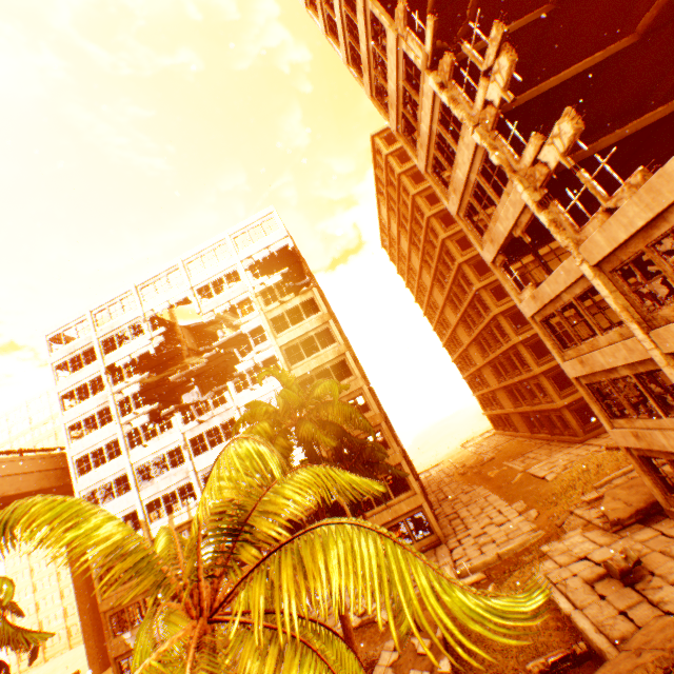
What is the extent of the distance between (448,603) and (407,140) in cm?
1970

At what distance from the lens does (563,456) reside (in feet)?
85.5

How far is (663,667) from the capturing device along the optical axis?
6.58 metres

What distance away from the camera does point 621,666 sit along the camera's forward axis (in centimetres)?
718

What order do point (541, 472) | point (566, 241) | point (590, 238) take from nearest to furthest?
point (590, 238)
point (566, 241)
point (541, 472)

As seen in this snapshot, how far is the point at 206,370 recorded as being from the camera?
111 ft

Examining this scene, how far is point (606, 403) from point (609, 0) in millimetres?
16173

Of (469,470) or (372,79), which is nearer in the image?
(372,79)

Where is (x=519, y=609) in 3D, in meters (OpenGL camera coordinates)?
(1.80, -2.69, -3.33)

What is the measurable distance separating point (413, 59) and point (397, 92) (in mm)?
2556

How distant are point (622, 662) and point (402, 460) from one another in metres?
16.9

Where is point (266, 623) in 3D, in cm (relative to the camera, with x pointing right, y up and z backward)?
(-79, -326, -382)

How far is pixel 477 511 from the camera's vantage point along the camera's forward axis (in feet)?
80.5

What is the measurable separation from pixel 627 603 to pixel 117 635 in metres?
31.9

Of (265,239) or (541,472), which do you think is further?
(265,239)

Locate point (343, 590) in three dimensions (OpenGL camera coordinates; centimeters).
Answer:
(7, -256, -340)

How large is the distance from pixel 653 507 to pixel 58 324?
144ft

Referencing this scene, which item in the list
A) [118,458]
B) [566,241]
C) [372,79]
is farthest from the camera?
[118,458]

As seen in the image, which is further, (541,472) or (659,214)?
(541,472)

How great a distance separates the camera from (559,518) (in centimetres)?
1664

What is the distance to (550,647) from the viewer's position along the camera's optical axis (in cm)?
984

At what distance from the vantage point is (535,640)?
1030 centimetres

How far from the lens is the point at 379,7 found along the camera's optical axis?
46.8 feet
